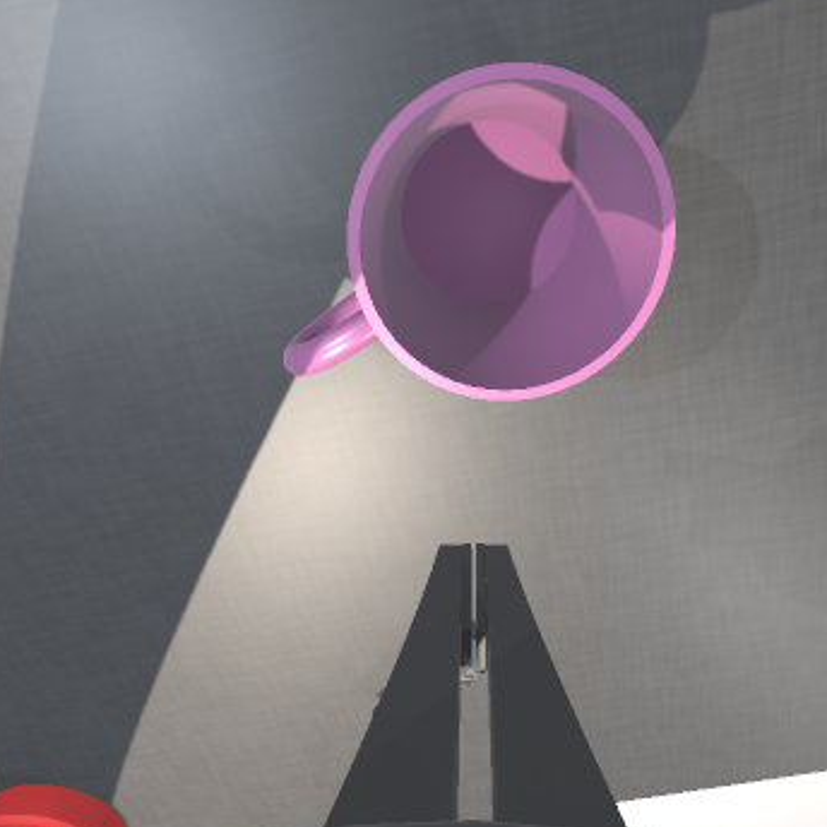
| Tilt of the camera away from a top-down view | 25 degrees |
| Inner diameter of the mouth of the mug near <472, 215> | 7.5 centimeters |
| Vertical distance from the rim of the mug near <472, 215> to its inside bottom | 7.8 centimeters |
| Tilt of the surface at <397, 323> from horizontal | 87 degrees |
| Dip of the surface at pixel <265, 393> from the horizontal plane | 0 degrees |
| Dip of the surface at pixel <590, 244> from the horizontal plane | 85 degrees |
